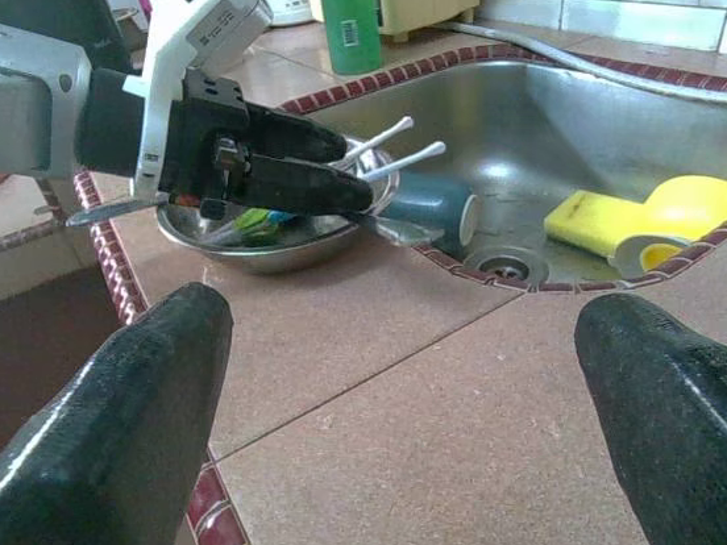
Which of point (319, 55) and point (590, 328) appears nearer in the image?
point (590, 328)

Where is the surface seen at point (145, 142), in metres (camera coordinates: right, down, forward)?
(-0.097, -0.058, 0.238)

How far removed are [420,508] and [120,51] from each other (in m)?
0.764

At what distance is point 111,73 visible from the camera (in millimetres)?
240

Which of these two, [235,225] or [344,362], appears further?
[235,225]

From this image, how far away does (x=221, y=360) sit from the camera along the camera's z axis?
97mm

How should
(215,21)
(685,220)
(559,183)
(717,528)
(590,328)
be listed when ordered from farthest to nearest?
(559,183) → (685,220) → (215,21) → (590,328) → (717,528)

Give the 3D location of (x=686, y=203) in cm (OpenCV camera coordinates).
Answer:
(25.3, -5.4, 41.0)

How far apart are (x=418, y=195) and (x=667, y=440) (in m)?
0.491

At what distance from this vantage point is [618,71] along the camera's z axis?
511 millimetres

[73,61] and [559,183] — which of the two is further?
[559,183]

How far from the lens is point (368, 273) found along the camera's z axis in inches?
11.47

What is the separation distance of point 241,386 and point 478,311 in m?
0.115

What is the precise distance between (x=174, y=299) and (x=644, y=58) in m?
0.580

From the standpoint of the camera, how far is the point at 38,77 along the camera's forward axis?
0.722ft

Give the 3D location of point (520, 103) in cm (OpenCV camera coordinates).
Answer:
(18.5, -19.8, 62.1)

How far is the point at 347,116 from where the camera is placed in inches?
23.13

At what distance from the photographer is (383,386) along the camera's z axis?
0.223 m

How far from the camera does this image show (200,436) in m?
0.085

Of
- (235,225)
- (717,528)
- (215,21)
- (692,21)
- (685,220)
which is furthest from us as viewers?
(692,21)

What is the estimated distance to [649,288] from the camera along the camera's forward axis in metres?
0.248

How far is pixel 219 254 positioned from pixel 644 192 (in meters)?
0.440

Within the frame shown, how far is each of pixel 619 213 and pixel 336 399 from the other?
419 millimetres
